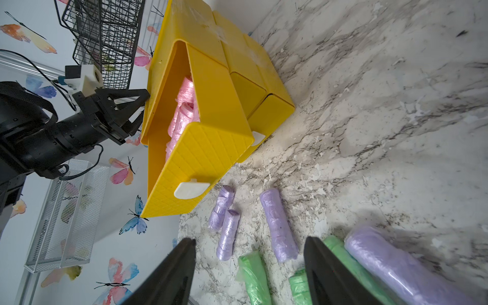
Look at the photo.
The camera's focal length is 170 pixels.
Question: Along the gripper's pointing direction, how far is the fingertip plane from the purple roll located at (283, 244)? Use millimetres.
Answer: 114 millimetres.

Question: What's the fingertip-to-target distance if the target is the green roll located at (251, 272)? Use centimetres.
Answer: 24.9 centimetres.

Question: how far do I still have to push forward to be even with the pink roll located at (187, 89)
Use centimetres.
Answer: 20.3 centimetres.

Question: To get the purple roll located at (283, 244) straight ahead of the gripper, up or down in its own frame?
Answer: Down.

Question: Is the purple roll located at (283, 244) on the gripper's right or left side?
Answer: Right.

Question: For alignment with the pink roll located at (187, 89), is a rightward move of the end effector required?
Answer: Nope.

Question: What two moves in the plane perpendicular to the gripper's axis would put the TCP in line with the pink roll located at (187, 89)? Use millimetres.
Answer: Left by 89 millimetres and up by 51 millimetres.

